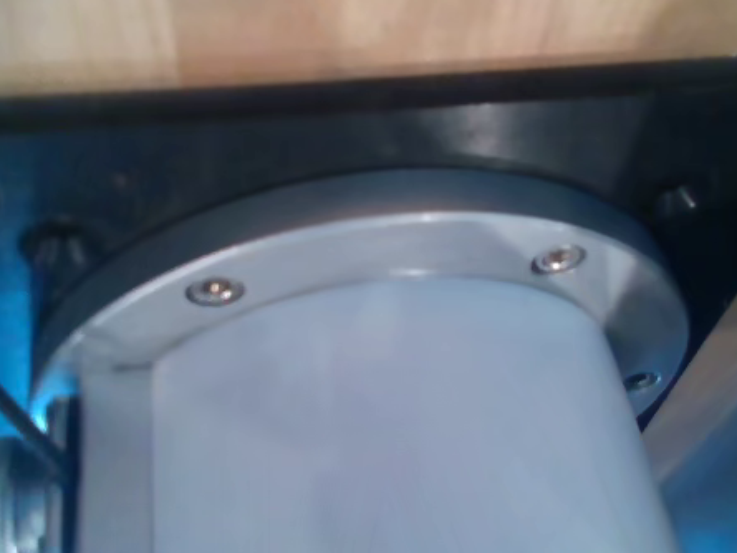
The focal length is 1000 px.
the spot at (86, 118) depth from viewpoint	13.3 cm
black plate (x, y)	(356, 129)
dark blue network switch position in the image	Can't see any dark blue network switch
